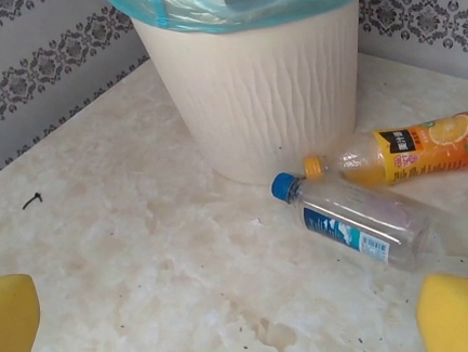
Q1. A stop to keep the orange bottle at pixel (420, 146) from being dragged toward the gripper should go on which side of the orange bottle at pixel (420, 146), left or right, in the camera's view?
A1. Left

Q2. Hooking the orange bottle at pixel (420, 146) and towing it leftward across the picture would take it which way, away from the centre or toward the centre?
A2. Toward the centre

